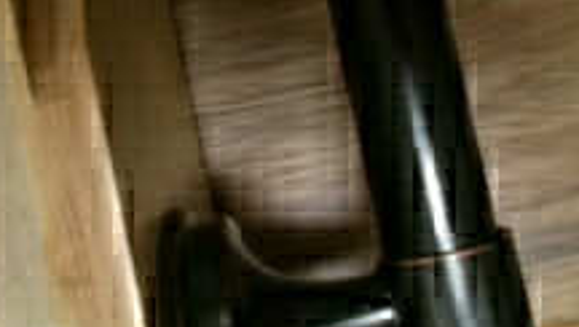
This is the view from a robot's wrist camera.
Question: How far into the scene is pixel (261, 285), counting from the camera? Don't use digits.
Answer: Sixteen centimetres

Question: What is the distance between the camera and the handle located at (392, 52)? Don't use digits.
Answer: Fourteen centimetres

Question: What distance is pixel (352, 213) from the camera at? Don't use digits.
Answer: Twenty-two centimetres

